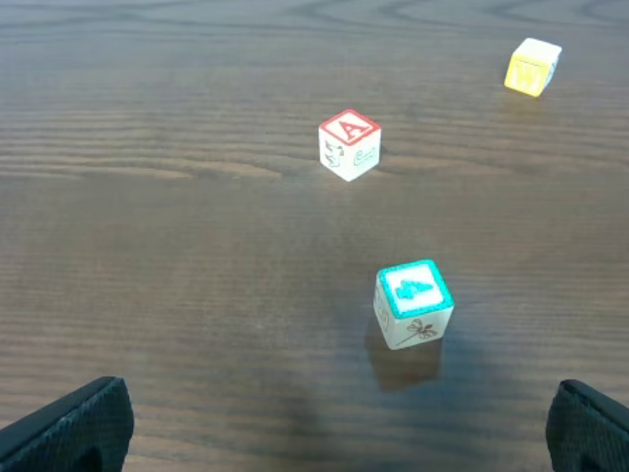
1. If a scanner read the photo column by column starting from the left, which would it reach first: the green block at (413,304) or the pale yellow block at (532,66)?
the green block
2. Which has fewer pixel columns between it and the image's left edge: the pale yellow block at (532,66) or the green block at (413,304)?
the green block
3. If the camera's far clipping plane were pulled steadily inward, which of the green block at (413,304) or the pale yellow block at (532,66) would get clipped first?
the pale yellow block
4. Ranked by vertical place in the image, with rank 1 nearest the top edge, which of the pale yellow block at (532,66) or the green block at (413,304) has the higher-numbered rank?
the green block
